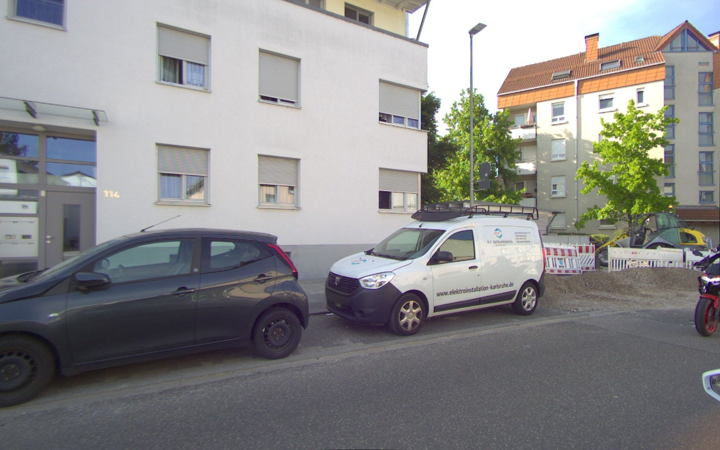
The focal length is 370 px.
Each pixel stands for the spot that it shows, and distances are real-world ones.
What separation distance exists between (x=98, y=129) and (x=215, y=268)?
6338 millimetres

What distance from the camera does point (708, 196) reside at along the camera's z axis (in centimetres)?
2712

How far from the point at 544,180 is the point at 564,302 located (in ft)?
80.1

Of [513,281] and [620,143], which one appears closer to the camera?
[513,281]

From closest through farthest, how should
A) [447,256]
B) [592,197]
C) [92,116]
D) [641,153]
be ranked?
[447,256], [92,116], [641,153], [592,197]

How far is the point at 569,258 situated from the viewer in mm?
13331

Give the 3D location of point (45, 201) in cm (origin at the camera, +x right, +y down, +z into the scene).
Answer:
(-695, -56, 810)

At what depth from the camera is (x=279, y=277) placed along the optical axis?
4.37 meters

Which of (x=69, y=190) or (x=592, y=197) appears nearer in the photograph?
(x=69, y=190)

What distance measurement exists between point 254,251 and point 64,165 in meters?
8.34

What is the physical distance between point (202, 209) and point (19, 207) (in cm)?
361

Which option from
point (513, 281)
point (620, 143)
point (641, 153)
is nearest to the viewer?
point (513, 281)

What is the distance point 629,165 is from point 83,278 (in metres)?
26.4

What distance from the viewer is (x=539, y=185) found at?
2950 centimetres

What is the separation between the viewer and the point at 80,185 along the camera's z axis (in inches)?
330

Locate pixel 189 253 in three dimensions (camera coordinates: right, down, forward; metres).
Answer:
(-1.83, 0.26, 3.90)

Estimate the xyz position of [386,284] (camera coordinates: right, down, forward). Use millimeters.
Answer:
(339, 771, 5229)

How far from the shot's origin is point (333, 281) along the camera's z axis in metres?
5.66

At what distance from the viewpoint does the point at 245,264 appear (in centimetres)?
411

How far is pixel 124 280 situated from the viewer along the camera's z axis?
3.53 m

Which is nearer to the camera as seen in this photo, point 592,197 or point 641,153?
point 641,153

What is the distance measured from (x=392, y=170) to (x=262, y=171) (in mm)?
4272

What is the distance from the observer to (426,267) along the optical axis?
18.3ft
